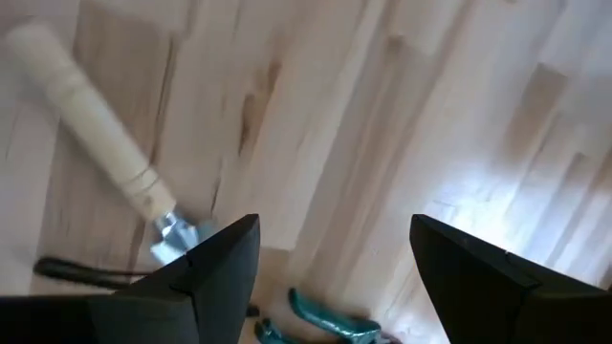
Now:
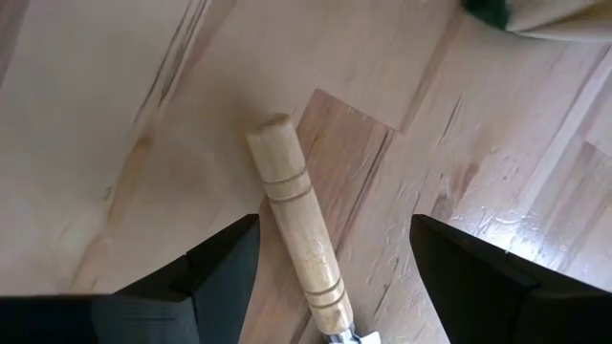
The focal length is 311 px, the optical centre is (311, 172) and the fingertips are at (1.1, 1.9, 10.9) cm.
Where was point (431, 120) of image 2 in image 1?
[216, 22]
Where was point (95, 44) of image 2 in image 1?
out of view
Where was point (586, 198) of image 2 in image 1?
[405, 91]
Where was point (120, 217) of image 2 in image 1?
out of view
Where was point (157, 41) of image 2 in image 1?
out of view
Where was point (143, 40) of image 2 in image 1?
out of view
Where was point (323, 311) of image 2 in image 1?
[136, 200]
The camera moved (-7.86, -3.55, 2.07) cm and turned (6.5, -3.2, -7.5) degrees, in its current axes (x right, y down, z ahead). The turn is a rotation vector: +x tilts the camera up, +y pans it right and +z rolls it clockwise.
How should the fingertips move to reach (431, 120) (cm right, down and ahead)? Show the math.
In image 1: (216, 22)
Lens distortion: small
With the camera's turn undone = (216, 22) rotated by (-6.5, 3.2, 7.5) degrees = (255, 56)
Shift in x = 255 - 431 = -176 px
Pixels from centre = 255 - 311 = -56 px
Depth = (focal length * move right - pixels from centre * move ahead) / shift = (311 * (-7.86) - (-56) * 2.07) / (-176) = (-2444.46 - (-115.92)) / (-176) = -2328.54 / (-176) = 13.2 cm
Right of the camera = (x - centre x) * depth / focal length = (431 - 311) * 13.2 / 311 = 5.1 cm
Down from the camera = (y - centre y) * depth / focal length = (120 - 172) * 13.2 / 311 = -2.2 cm
Offset = (right, down, depth) - fingertips = (5.1, -2.2, 13.2) - (1.1, 1.9, 10.9) = (4.0, -4.1, 2.3) cm
Between the fingers? no
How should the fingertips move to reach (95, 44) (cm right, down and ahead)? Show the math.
In image 1: out of view, so can't triangulate
Depth by eye ~ 9.2 cm
Right of the camera = (x - centre x) * depth / focal length = (95 - 311) * 9.2 / 311 = -6.4 cm
Down from the camera = (y - centre y) * depth / focal length = (44 - 172) * 9.2 / 311 = -3.8 cm
Offset = (right, down, depth) - fingertips = (-6.4, -3.8, 9.2) - (1.1, 1.9, 10.9) = (-7.5, -5.7, -1.7) cm
Between the fingers? no
